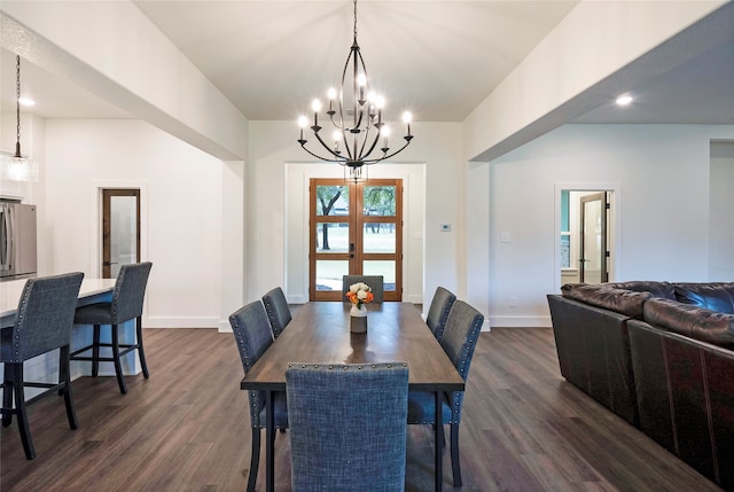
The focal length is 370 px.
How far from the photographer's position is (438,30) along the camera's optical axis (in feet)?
9.25

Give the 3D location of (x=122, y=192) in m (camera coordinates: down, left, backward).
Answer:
(-0.75, 3.40, -5.16)

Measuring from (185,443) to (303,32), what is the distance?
9.95 feet

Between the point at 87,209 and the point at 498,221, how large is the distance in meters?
5.68

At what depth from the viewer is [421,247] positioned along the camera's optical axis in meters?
7.31

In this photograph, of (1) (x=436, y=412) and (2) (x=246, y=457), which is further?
(2) (x=246, y=457)

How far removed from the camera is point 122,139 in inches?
199

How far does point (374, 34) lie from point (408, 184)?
4.39 meters

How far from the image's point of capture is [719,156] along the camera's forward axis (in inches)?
231

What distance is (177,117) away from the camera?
123 inches

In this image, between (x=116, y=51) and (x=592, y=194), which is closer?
(x=116, y=51)

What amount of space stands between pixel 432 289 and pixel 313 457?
13.4 feet

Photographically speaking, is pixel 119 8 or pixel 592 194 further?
pixel 592 194

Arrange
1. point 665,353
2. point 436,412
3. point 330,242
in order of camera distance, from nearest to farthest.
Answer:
point 436,412, point 665,353, point 330,242

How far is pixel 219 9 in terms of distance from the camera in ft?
8.46

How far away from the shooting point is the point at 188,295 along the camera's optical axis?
5.18 m

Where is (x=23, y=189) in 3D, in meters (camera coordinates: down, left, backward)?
(-0.72, 4.39, -4.75)

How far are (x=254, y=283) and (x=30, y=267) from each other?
272 centimetres

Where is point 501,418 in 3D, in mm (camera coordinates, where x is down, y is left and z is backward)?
(1251, -980, -2697)

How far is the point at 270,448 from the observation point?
5.68 feet

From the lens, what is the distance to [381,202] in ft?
23.8

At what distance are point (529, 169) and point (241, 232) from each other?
411 centimetres

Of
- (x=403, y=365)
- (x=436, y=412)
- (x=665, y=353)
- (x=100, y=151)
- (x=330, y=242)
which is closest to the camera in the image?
(x=403, y=365)
